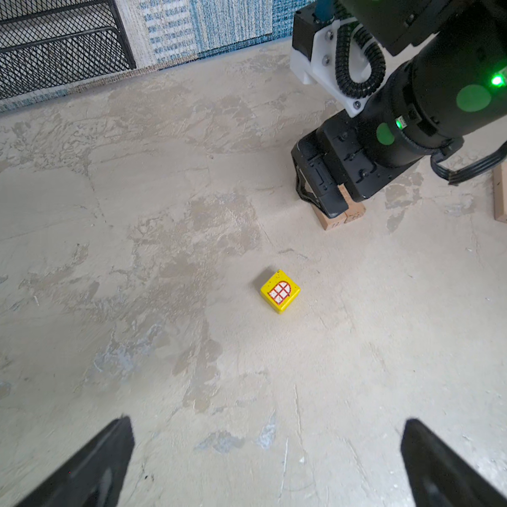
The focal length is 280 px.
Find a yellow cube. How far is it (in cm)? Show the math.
Location: (279, 291)
Edges: (268, 280), (291, 302)
Size in the image = √((291 − 268)² + (302 − 280)²) = 32 px
Actual size ≈ 3.0 cm
Distance = focal length × actual size / size in the image = 280 × 3.0 / 32 = 26.2 cm
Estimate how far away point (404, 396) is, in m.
0.262
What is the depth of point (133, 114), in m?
0.391
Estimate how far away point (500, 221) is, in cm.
33.5
